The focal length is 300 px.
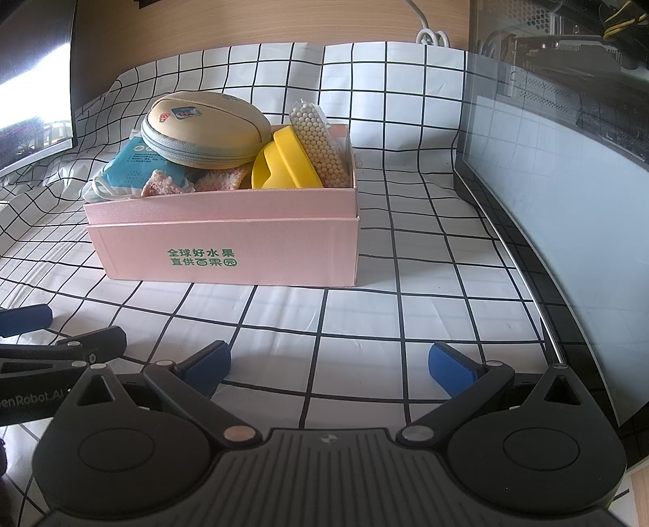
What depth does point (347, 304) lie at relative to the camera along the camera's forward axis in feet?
0.608

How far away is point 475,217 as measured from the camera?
0.277 metres

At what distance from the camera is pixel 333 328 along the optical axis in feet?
0.560

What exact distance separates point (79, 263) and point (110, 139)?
27.6cm

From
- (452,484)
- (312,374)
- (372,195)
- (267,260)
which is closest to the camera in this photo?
(452,484)

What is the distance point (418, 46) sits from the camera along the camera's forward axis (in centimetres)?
26.3

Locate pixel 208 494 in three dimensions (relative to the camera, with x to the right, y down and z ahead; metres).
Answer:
(-0.021, 0.036, 0.038)

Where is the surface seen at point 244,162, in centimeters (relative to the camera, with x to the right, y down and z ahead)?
(-5.9, -7.9, 18.5)

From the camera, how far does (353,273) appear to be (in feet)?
0.614

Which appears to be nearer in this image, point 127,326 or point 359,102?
point 127,326

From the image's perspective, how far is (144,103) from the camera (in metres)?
0.344

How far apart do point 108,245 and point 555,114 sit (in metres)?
0.323

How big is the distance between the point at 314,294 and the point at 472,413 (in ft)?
0.449

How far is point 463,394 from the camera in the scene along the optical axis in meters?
0.071

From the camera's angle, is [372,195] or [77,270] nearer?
[77,270]

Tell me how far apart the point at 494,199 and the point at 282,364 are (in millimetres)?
225

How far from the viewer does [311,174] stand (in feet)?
0.547

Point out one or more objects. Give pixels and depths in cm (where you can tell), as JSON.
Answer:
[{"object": "black grid", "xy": [406, 284], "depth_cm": 20.1}, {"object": "beige zip pouch", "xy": [203, 126], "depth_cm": 16.7}, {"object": "pink cardboard box", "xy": [227, 251], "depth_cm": 17.5}, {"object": "glass-sided computer case", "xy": [568, 162]}, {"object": "blue tissue pack", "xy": [130, 162], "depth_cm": 16.7}, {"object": "pink fluffy cloth", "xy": [215, 181], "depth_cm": 18.3}]
